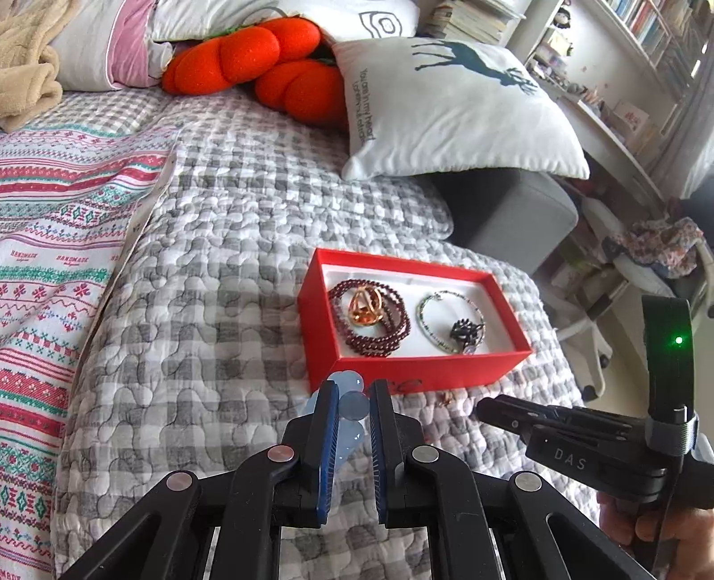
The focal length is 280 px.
more distant: pixel (482, 284) or pixel (462, 437) = pixel (482, 284)
distance from camera to pixel (162, 471) = 14.6 centimetres
deeper object, pixel (327, 283) vs pixel (544, 114) = pixel (544, 114)
distance between pixel (327, 283) and pixel (482, 284) = 16.1 centimetres
